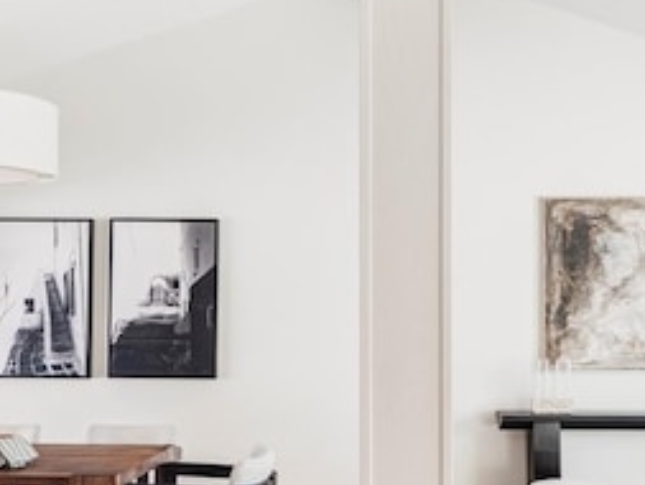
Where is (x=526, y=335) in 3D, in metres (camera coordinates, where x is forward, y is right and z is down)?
(5.20, 1.17, 0.53)

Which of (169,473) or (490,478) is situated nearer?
(169,473)

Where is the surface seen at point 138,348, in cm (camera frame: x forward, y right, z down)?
(547, -101, 61)

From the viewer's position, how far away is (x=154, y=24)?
5583mm

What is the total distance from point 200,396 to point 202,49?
78.3 inches

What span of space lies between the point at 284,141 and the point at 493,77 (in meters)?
1.26

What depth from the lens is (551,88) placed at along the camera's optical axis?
210 inches

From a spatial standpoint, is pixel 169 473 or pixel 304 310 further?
pixel 304 310

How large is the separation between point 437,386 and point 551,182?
11.5ft

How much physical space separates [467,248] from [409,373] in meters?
3.33

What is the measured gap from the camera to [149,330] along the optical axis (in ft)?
18.0

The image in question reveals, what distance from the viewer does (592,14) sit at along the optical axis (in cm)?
524

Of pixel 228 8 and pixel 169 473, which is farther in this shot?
pixel 228 8

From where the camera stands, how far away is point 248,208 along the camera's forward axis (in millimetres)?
5497

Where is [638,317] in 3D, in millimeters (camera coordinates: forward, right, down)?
(5091, 1808, 421)

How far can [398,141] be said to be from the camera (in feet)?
6.81

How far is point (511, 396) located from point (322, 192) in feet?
5.23

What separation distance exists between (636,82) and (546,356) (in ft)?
5.46

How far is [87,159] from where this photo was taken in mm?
5649

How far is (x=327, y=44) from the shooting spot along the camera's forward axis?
18.3 ft

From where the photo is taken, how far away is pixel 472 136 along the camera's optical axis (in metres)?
5.35
